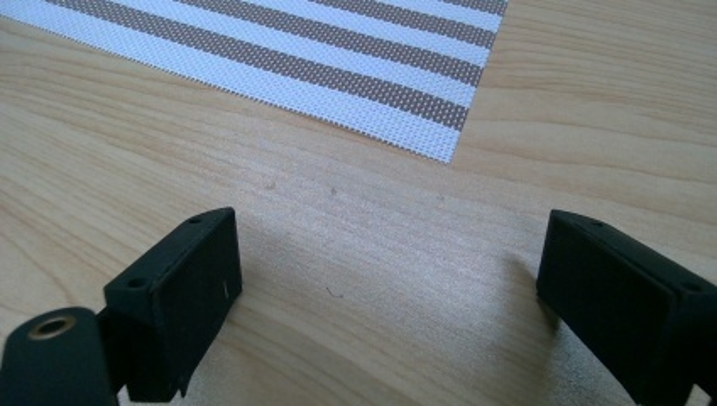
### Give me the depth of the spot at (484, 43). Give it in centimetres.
Approximately 15 cm

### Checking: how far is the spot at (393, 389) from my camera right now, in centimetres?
Approximately 9 cm

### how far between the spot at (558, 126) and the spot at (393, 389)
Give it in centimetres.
Approximately 10 cm

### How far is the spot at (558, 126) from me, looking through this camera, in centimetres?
Approximately 13 cm

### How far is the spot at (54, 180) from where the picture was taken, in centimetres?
Approximately 12 cm

